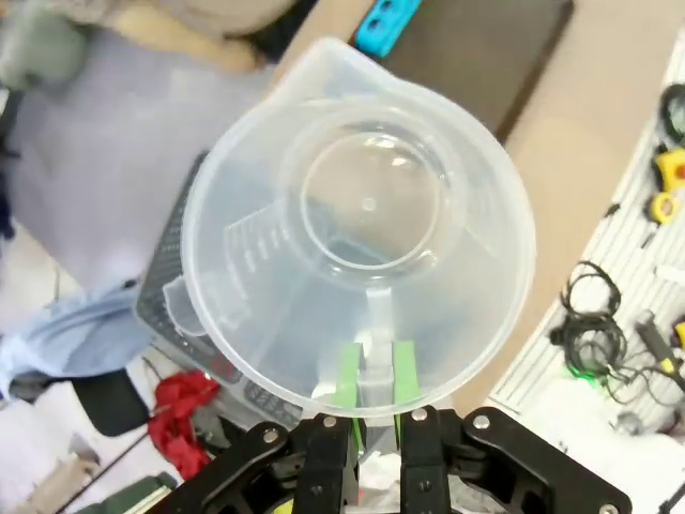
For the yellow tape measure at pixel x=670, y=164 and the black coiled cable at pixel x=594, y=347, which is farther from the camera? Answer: the black coiled cable
